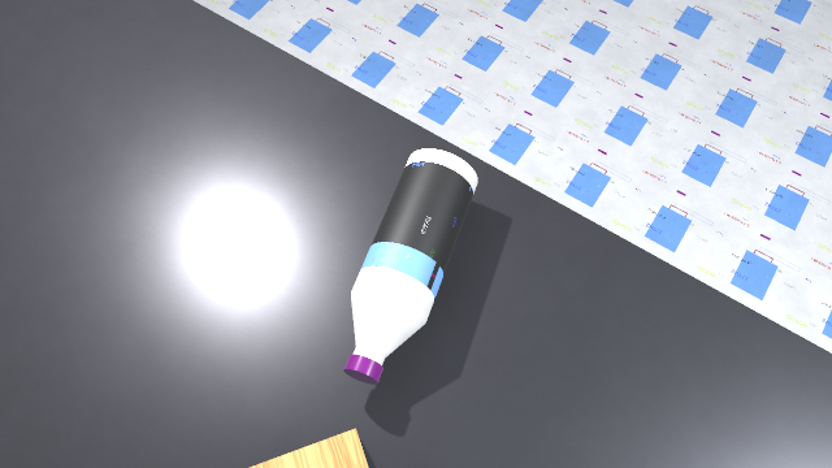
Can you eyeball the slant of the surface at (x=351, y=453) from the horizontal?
About 0 deg.
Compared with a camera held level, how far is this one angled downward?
About 63 deg.
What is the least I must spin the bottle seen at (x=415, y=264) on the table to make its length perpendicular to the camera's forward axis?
About 70 deg.
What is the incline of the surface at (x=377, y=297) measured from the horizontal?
About 29 deg.
